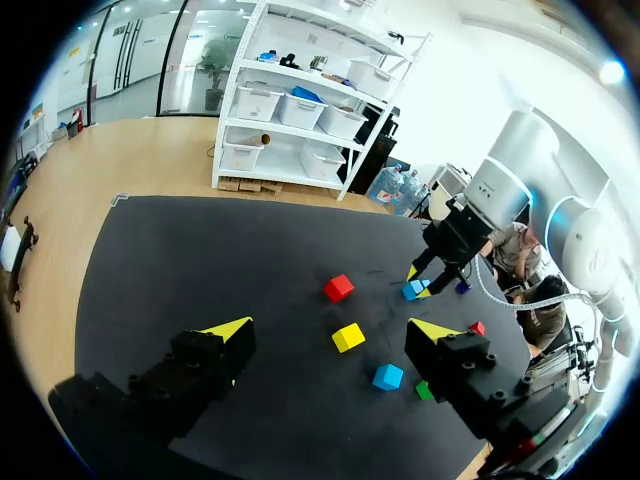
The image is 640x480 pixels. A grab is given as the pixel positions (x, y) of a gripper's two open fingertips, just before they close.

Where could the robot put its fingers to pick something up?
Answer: [[331, 321], [359, 358]]

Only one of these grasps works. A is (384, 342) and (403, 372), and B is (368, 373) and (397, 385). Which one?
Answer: B

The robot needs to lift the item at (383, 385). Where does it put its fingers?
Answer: [[362, 370], [402, 387]]

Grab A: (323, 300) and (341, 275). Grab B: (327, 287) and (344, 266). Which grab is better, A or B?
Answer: A

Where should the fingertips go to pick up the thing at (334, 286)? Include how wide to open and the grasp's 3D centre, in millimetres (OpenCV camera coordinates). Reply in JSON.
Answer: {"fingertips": [[331, 312], [342, 272]], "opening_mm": 84, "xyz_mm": [12, 77, 339]}

